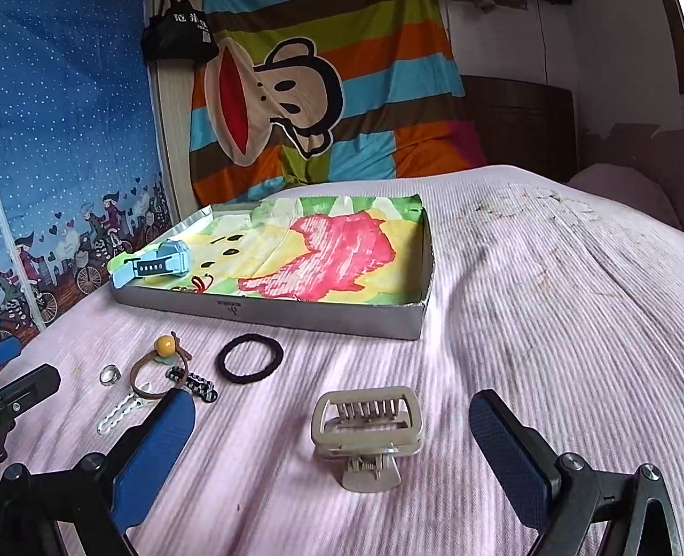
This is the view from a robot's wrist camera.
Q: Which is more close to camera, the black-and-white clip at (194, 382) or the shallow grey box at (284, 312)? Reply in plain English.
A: It looks like the black-and-white clip is nearer.
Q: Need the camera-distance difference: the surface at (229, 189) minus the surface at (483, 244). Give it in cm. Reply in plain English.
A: The surface at (229, 189) sits 101 centimetres further back.
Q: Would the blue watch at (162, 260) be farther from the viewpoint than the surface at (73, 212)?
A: no
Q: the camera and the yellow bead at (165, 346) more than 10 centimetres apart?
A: yes
